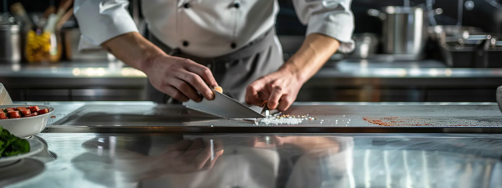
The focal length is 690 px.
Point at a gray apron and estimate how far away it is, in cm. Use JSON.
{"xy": [230, 66], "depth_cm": 196.7}
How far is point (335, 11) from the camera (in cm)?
187.3
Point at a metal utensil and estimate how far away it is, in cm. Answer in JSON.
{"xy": [223, 107], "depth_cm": 156.7}
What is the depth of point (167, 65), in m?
1.64
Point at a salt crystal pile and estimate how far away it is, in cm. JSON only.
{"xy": [286, 120], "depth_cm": 153.9}
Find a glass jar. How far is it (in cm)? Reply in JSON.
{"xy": [43, 46], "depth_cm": 305.6}
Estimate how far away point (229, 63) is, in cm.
196.7
